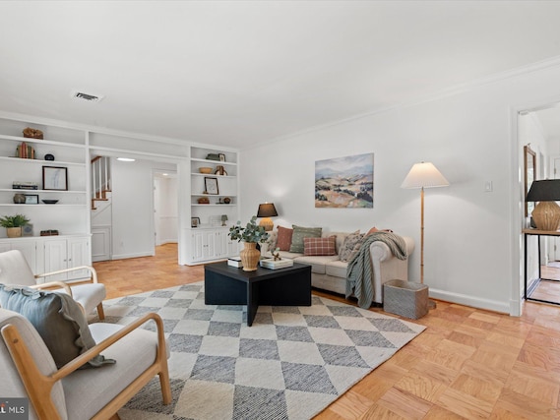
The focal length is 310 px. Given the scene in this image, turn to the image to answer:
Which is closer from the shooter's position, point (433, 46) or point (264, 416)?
point (264, 416)

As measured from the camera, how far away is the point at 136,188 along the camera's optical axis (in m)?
7.33

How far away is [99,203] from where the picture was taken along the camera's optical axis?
6826 mm

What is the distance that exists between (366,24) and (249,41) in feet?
3.01

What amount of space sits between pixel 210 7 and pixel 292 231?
352 centimetres

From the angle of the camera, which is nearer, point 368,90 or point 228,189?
point 368,90

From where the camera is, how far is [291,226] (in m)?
5.68

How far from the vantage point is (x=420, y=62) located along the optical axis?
2.91 metres

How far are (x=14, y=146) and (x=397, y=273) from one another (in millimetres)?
5671

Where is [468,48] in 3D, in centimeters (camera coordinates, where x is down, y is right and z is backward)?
(-140, 164, -267)

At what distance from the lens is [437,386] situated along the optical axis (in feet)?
6.48

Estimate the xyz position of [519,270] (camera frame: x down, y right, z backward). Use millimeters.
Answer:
(618, 2459, -3184)

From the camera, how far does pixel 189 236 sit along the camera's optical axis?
607 centimetres

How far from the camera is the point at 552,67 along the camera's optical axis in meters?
2.94

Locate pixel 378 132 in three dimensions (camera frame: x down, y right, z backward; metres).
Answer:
(-1.10, 1.39, -4.33)

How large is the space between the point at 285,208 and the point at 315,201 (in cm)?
78

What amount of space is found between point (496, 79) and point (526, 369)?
2765 mm

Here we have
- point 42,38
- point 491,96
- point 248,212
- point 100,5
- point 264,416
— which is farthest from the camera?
point 248,212

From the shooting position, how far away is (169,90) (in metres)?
3.46

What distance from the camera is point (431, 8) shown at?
2.12m

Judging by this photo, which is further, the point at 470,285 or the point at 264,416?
the point at 470,285

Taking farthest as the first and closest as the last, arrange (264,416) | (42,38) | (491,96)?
(491,96), (42,38), (264,416)

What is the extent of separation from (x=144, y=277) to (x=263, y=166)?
120 inches
